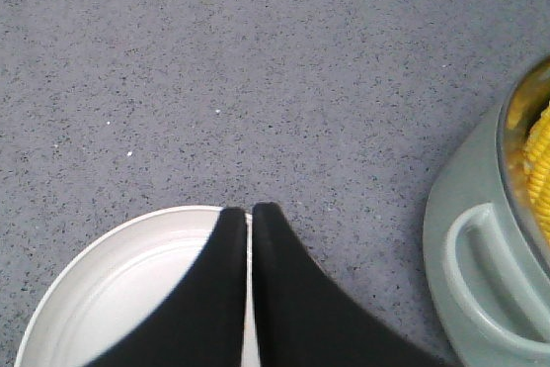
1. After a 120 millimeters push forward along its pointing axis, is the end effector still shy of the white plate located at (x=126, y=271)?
yes
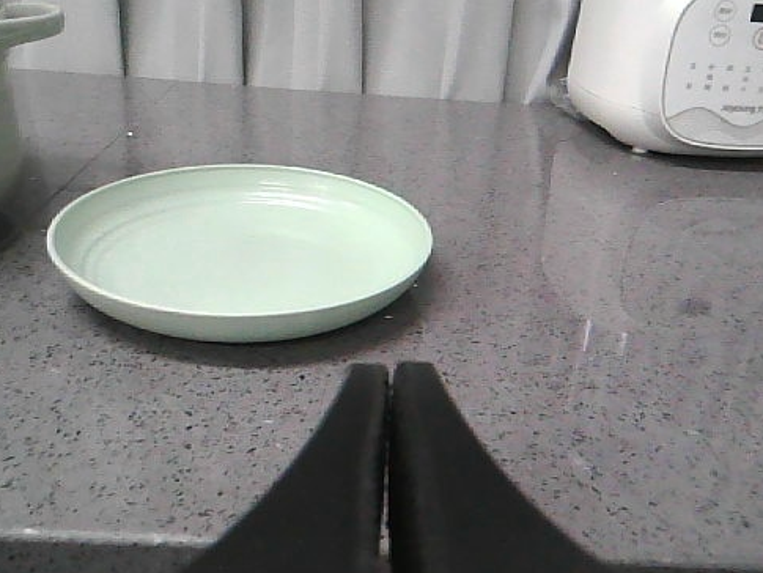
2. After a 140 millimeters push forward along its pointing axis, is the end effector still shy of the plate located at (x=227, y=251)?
yes
